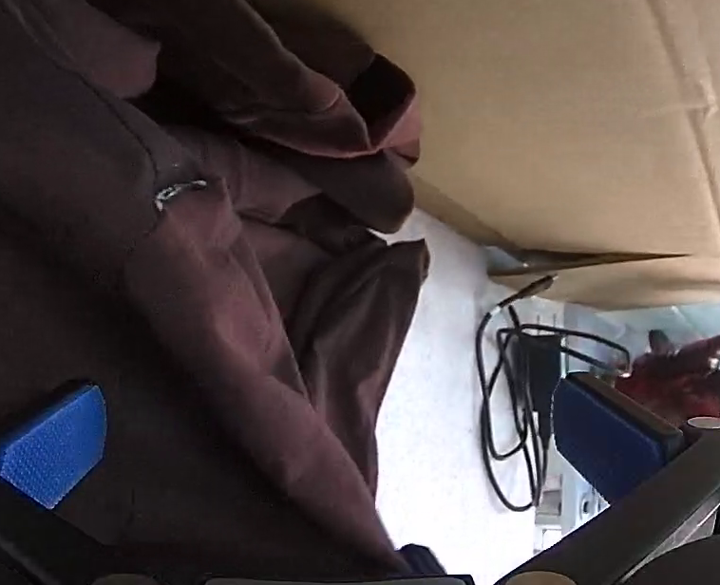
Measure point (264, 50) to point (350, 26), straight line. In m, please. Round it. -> ~0.05 m
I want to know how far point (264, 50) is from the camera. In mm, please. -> About 168 mm.
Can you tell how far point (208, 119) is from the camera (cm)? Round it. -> 22 cm, roughly.
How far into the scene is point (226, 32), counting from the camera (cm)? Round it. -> Approximately 17 cm.
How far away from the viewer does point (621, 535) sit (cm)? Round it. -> 8 cm or so.
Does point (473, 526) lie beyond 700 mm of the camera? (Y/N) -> N
